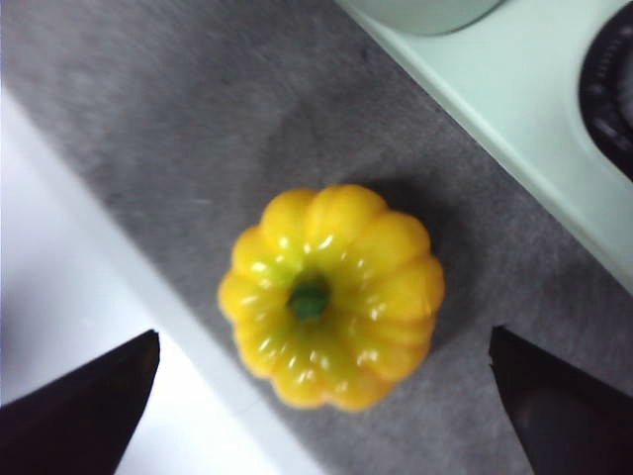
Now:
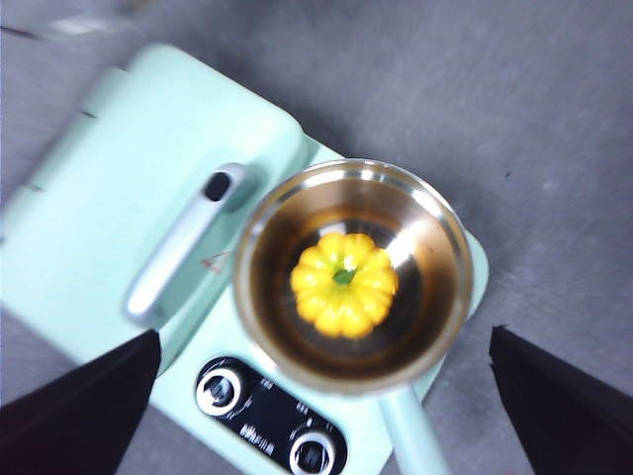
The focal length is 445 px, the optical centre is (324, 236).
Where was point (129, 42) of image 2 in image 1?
out of view
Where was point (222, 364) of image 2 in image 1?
out of view
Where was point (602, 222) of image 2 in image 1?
out of view
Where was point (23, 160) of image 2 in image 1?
out of view
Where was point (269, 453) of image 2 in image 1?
out of view
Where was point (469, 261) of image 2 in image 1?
out of view
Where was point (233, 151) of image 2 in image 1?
out of view
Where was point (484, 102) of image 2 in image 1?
out of view
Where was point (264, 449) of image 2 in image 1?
out of view
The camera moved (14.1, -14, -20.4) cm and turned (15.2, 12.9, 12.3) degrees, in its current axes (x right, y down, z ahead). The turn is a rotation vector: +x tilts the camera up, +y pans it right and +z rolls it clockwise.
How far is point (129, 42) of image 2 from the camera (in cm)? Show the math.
Same point in image 1: out of view, so can't triangulate
Depth ≈ 45.0 cm
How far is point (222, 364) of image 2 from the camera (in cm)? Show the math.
Same point in image 1: out of view, so can't triangulate
Depth ≈ 33.7 cm
